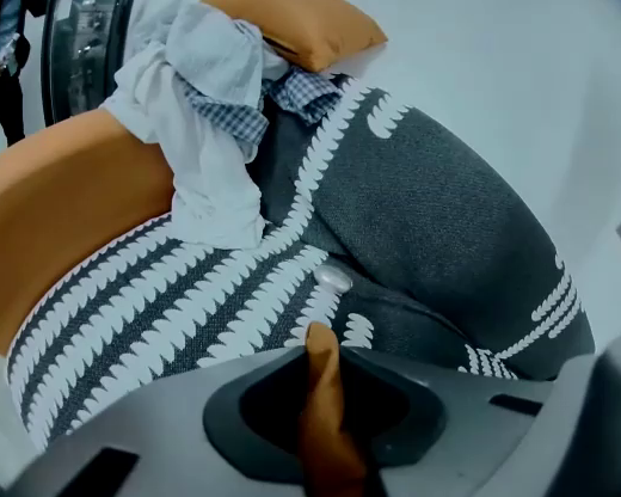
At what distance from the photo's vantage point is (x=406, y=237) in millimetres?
284

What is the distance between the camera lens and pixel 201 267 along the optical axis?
0.730ft

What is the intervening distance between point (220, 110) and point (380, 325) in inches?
15.71

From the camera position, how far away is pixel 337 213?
30.7 centimetres

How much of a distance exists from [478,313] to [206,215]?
0.564 m

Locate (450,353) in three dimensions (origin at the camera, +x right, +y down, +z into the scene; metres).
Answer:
(0.291, 0.215, 0.277)

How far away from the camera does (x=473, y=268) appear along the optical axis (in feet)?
0.847

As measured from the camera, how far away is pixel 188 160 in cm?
23.7

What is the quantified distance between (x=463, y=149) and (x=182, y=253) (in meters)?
0.460

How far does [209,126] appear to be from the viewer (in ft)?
0.735

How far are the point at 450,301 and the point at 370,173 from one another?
0.985 ft

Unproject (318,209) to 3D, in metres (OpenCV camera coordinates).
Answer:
(0.013, -0.069, 0.316)

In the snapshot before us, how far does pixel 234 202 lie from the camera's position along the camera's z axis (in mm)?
293

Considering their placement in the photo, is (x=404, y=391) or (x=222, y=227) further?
(x=222, y=227)

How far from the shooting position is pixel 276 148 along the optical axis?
0.989 feet

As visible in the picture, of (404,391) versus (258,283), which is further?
(258,283)

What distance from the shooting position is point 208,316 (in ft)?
0.603

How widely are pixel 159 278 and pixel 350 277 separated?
296 millimetres

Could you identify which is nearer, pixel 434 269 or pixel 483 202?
pixel 483 202

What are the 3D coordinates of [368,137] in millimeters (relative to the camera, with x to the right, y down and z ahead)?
(88, -173, 250)

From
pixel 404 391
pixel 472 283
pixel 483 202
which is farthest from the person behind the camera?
pixel 472 283

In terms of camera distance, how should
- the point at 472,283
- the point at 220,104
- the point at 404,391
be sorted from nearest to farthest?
the point at 404,391, the point at 220,104, the point at 472,283

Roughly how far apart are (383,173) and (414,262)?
0.165 meters
